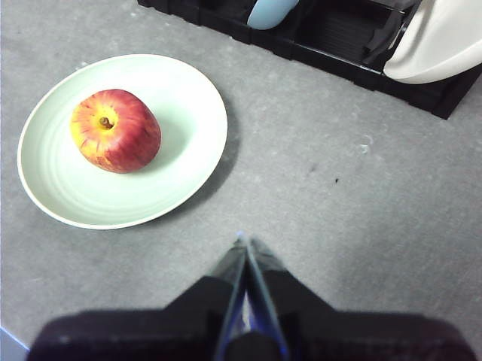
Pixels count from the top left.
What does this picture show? A red and yellow apple sits on a pale green plate on a grey surface, with a black rack holding some items at the top and a dark gripper at the bottom edge.
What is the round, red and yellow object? It is an apple.
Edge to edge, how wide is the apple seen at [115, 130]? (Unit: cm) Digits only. 6.5
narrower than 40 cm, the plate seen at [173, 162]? Yes.
